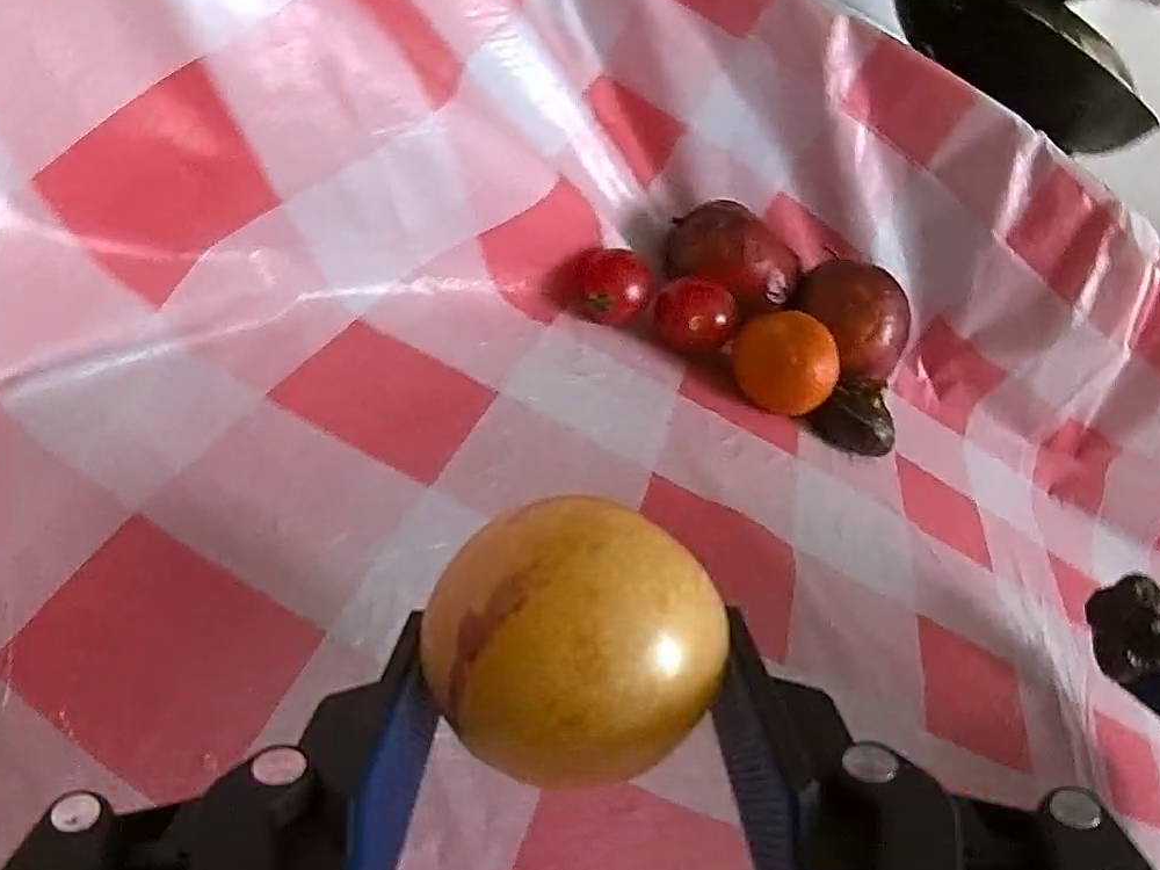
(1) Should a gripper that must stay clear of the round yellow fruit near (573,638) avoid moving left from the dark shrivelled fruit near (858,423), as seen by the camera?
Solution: Yes.
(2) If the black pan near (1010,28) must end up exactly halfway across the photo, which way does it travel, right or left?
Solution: Left.
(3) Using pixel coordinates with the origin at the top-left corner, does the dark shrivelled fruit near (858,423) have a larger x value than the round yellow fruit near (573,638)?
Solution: Yes.
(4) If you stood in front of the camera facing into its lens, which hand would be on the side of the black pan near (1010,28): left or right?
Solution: Left.
